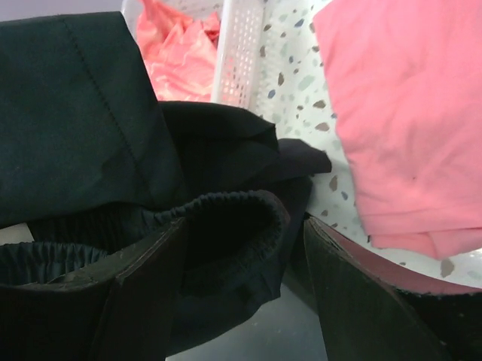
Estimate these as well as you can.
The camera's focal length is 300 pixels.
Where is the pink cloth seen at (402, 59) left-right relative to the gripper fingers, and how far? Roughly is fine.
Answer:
Maybe 17cm to the right.
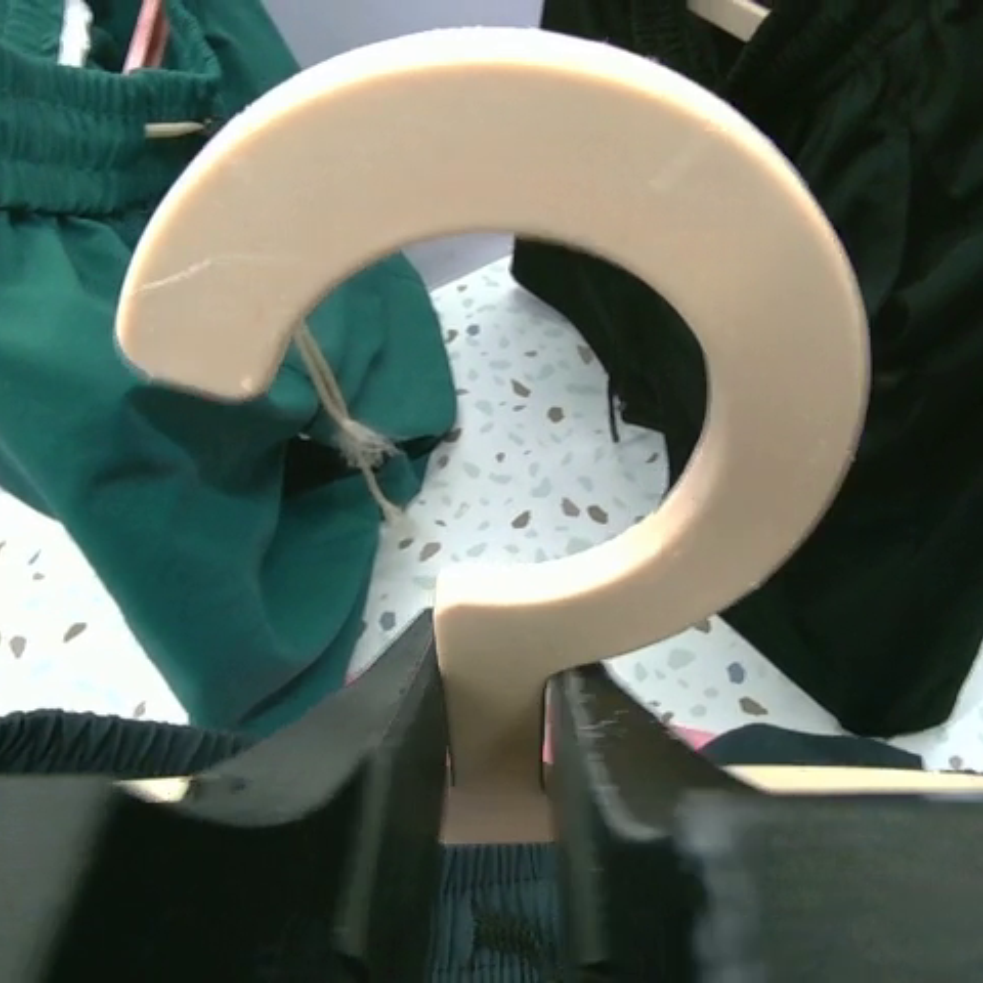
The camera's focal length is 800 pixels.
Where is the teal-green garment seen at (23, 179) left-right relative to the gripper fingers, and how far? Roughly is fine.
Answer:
Maybe 15cm to the left.
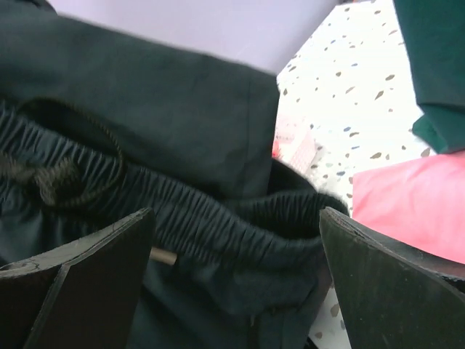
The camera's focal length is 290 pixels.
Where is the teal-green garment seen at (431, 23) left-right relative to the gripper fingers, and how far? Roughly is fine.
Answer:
Maybe 18cm to the right.
